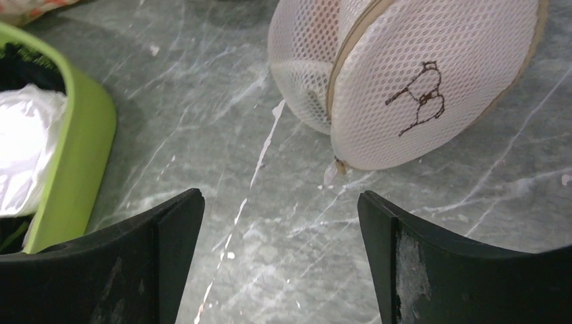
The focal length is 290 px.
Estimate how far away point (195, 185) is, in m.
0.329
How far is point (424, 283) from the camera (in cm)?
7.6
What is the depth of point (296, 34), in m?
0.229
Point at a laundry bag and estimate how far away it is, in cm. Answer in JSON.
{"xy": [392, 69], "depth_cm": 17.0}
